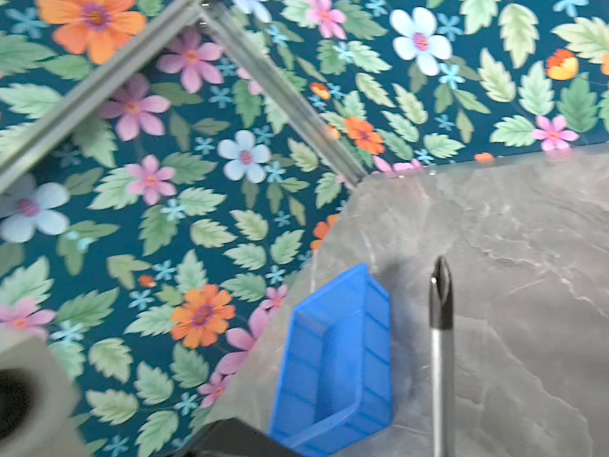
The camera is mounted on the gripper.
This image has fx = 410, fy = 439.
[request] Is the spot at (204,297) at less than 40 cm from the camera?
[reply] no
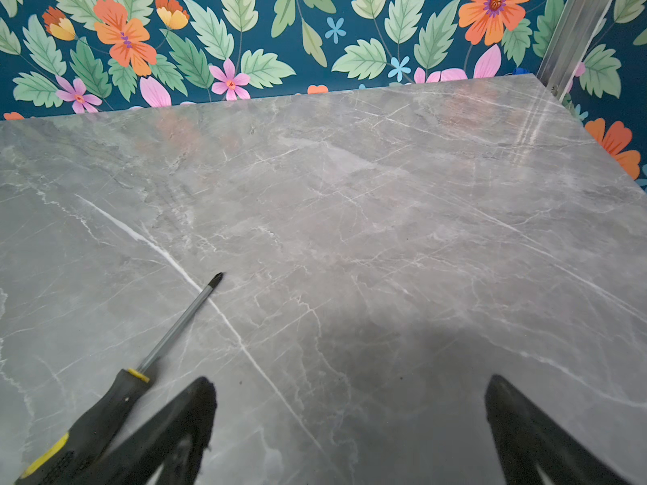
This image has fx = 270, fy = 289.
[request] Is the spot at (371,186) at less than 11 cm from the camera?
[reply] no
